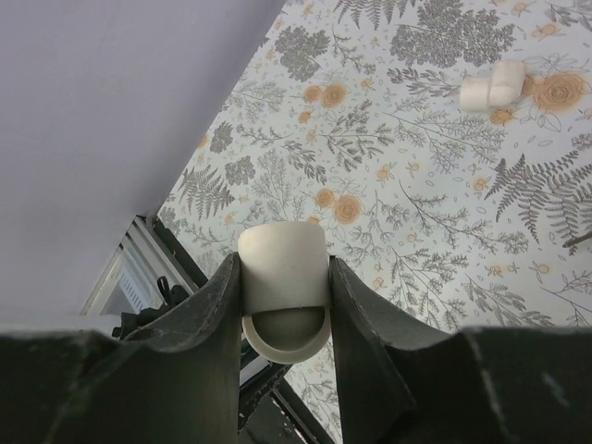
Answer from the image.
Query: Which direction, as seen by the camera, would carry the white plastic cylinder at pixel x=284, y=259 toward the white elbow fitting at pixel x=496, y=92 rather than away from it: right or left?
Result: right
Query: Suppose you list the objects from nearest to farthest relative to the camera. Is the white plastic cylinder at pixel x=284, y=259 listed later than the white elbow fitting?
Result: no
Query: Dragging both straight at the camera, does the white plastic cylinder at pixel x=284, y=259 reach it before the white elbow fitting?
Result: yes
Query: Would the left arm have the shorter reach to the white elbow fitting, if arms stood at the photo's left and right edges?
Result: no
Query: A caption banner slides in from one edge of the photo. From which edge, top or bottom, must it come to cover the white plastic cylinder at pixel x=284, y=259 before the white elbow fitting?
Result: bottom
